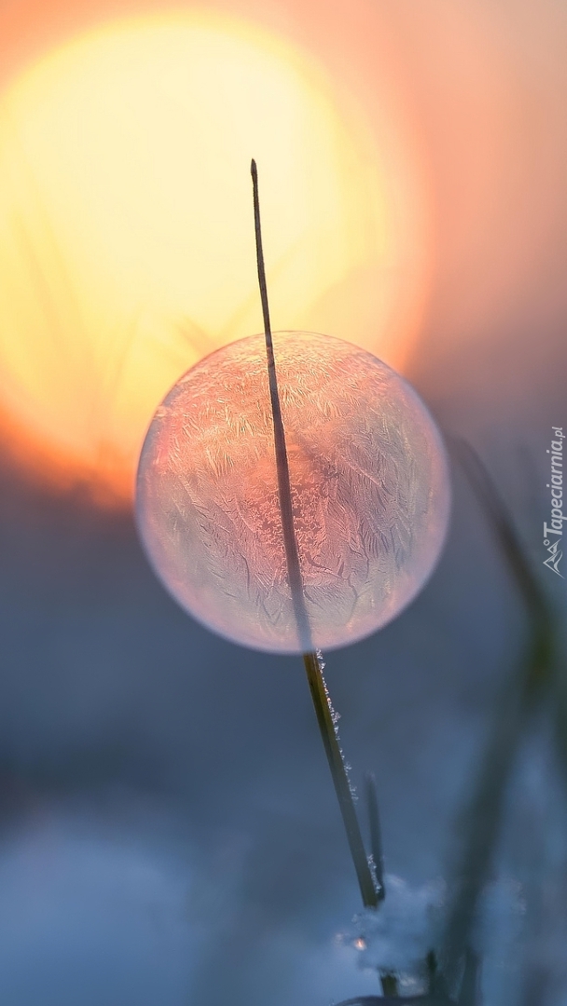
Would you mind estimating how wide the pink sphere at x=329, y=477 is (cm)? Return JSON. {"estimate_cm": 3.6}
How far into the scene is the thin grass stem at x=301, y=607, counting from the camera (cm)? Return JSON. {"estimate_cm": 7.8}
